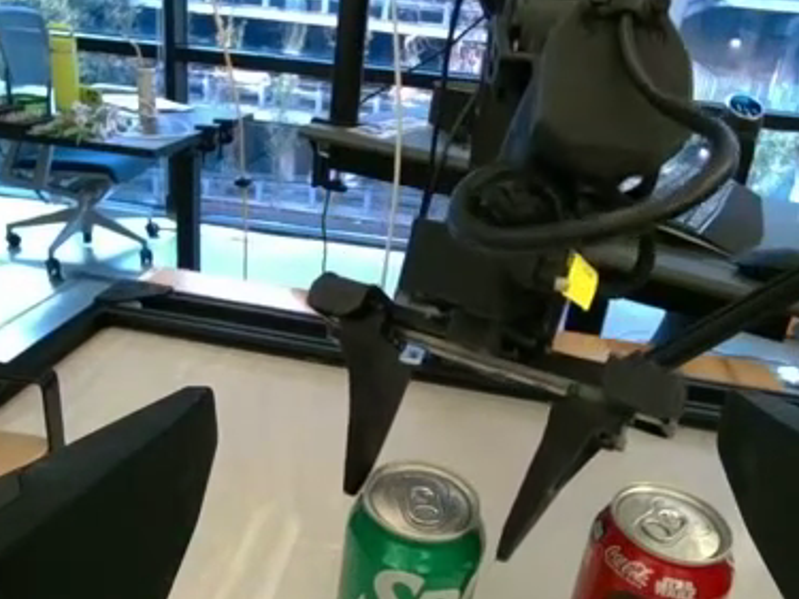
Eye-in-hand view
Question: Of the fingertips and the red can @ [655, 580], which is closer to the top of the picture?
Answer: the fingertips

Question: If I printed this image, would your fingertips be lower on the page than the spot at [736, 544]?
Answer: no

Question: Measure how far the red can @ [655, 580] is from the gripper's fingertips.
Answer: around 24.0 cm

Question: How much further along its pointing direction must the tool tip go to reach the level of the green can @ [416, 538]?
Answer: around 14.5 cm

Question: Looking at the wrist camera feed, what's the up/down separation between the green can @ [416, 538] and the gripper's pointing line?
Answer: 13.8 cm down

